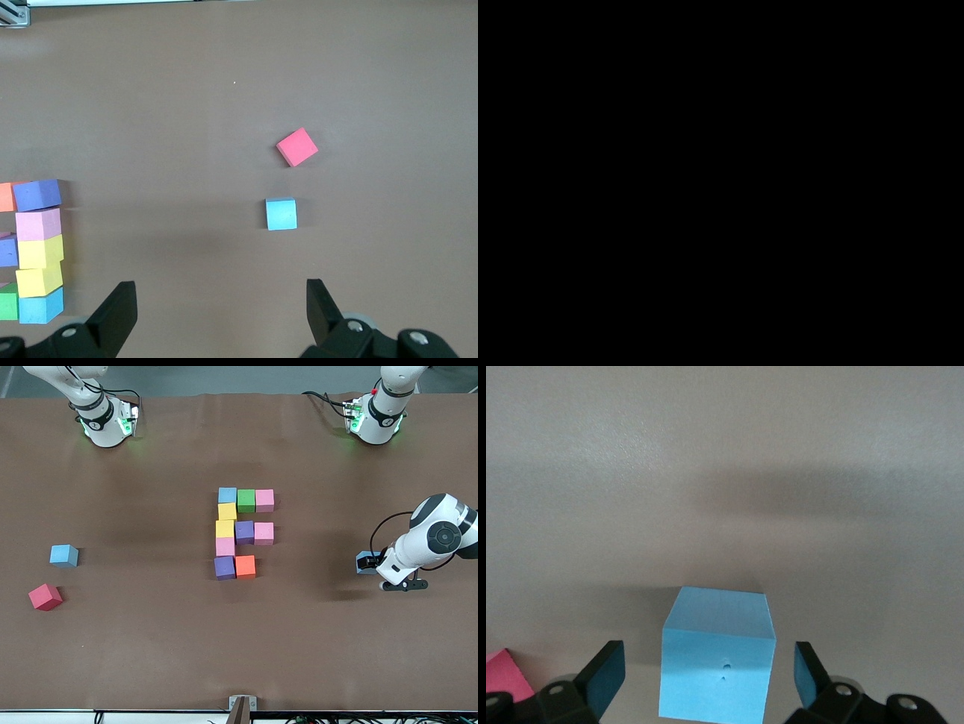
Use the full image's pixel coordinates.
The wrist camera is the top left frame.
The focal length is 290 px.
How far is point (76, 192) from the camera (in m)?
0.677
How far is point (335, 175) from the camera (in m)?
0.643
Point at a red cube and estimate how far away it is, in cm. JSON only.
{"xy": [296, 145], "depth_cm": 58.7}
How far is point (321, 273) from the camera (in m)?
0.657
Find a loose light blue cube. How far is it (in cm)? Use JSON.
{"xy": [281, 214], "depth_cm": 59.7}
